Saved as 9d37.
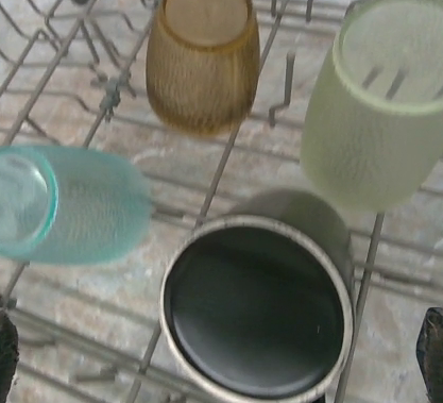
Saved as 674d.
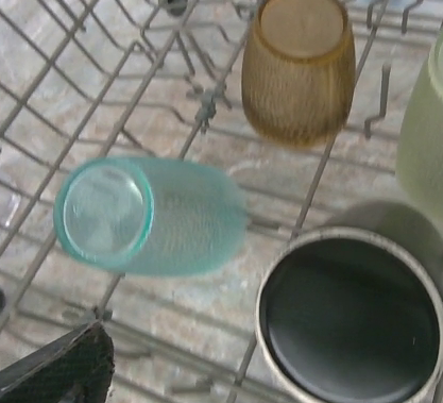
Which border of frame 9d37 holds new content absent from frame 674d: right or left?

Right.

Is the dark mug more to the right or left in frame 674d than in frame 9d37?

Right.

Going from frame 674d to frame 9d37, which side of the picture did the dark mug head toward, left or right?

Left.

